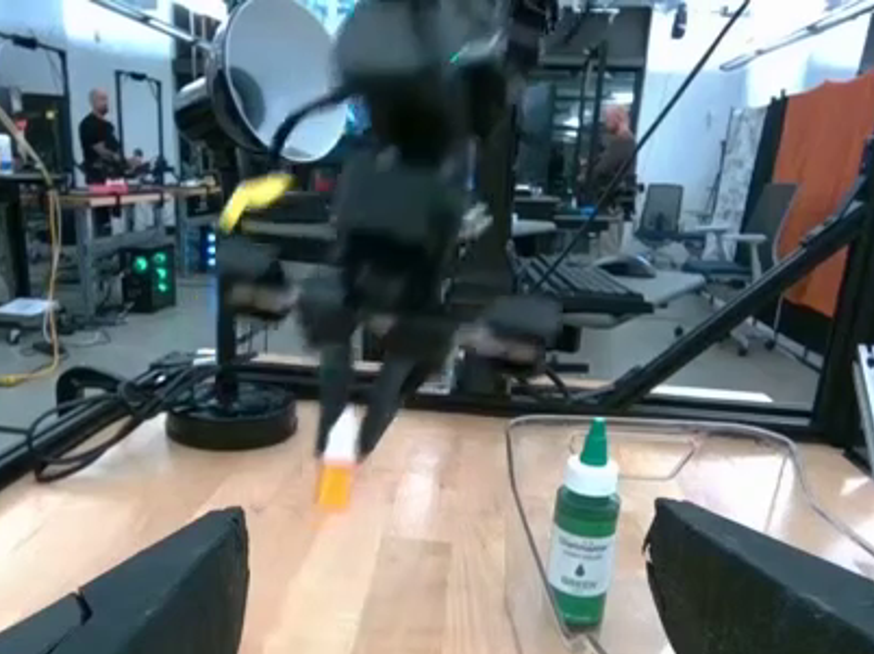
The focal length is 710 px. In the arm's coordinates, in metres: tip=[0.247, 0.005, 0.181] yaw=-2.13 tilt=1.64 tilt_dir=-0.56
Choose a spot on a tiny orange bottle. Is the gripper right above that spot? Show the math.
Tiny orange bottle: pixel (335, 466)
Going straight down, the gripper lands: below the image
Offset right in the image ≈ -0.027 m
Offset up in the image ≈ 0.228 m
Image right, in the arm's axes = (cos(yaw), sin(yaw)) = (cos(-2.13), sin(-2.13)) = (-0.531, -0.848)
Image up, in the arm's axes = (-sin(yaw), cos(yaw)) = (0.848, -0.531)
Move = offset right · image right + offset up · image up = -0.027 · (-0.531, -0.848) + 0.228 · (0.848, -0.531) = (0.208, -0.098) m
New position = tip + move = (0.247, 0.005) + (0.208, -0.098) = (0.455, -0.093) m
Length of the move = √(0.208² + (-0.098)²) = 0.230 m
Lined up (within 0.02 m)? 0.230 ≥ 0.02, so no
